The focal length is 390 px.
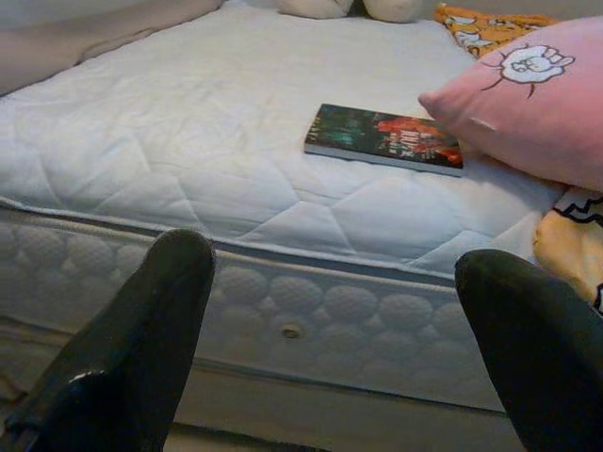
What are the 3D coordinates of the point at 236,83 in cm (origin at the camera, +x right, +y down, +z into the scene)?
(-12.3, -26.0, 69.9)

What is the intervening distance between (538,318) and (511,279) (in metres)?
0.01

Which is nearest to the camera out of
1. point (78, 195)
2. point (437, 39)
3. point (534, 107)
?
point (534, 107)

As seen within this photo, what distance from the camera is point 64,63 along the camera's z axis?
73.6 centimetres

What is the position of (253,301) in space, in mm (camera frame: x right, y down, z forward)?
(-66, 99, 499)

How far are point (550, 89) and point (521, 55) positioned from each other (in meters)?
0.08

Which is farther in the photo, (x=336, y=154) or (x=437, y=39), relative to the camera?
(x=437, y=39)

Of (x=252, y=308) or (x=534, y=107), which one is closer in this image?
(x=534, y=107)

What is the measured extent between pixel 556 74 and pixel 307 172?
291 millimetres

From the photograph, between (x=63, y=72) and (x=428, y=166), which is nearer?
(x=428, y=166)

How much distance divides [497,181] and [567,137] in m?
0.09

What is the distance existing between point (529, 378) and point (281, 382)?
0.57 m

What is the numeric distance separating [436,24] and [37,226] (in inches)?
50.47

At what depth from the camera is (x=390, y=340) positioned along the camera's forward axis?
50.0 centimetres

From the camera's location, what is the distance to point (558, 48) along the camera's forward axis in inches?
17.38

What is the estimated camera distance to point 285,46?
0.93m

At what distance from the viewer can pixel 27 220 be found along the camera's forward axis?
0.49 m

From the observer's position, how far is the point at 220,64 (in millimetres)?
795

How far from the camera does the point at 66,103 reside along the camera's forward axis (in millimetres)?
591

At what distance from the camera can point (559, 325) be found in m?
0.07

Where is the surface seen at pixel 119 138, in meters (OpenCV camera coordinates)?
(-0.251, -0.118, 0.518)

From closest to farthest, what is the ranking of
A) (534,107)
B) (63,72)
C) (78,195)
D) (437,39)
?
1. (534,107)
2. (78,195)
3. (63,72)
4. (437,39)

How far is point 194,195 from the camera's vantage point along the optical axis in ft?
1.53
